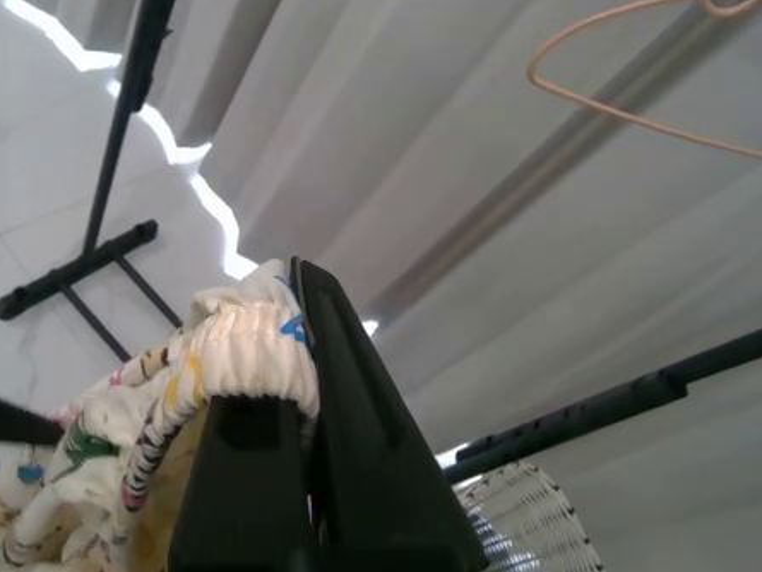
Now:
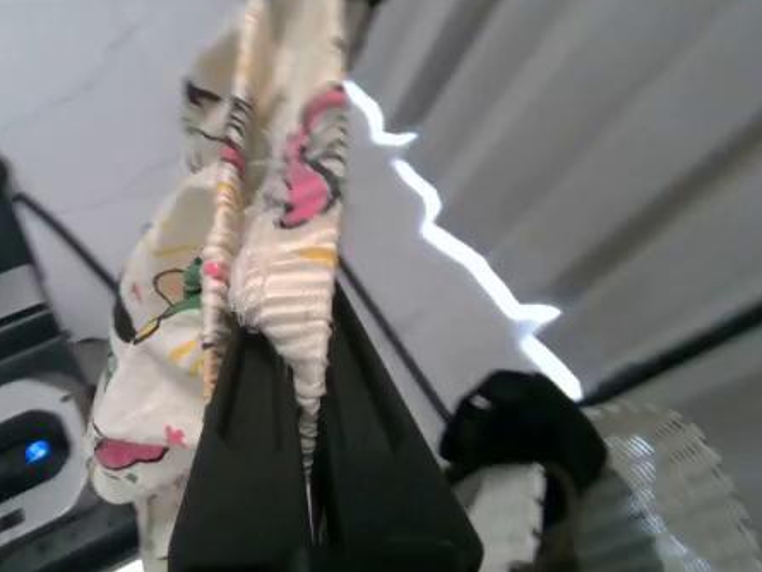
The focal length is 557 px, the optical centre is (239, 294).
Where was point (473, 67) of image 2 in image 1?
[261, 80]
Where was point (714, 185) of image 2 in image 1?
[509, 210]
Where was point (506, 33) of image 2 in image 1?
[290, 45]
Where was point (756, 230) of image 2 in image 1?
[547, 253]
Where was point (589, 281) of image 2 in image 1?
[406, 300]
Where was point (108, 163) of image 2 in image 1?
out of view
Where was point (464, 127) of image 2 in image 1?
[262, 145]
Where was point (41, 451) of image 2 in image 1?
out of view
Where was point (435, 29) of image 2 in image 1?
[214, 36]
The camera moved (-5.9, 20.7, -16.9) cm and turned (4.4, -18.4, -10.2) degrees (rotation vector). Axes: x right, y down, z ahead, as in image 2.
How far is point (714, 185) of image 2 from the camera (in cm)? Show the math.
Match in image 1: (509, 210)
Lens distortion: too large to triangulate
Depth ≈ 89.1 cm
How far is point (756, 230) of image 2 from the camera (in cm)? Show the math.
Match in image 1: (547, 253)
Lens distortion: too large to triangulate
Depth ≈ 85.1 cm
